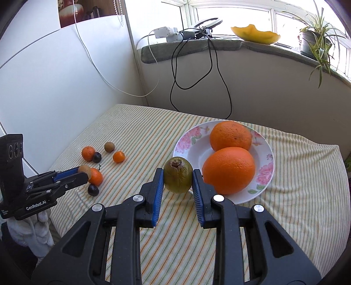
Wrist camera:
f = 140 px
**Question:** Could you tell me whether the green kiwi @ (178, 178) would fit into a gap 4.1 cm wide? Return a boolean.
**Answer:** true

**Question:** The green kiwi @ (178, 178) is how far from the camera? Give it in cm. Use a full sentence.
**Answer:** Measured from the camera, the green kiwi @ (178, 178) is 10.7 cm away.

